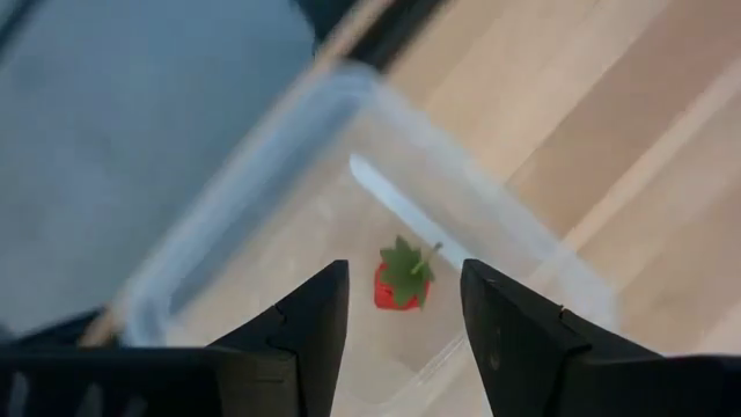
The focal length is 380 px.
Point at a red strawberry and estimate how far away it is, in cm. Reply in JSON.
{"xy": [401, 279], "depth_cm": 23.2}
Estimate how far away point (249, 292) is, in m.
0.25
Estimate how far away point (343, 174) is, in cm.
23.8
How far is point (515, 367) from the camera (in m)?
0.07
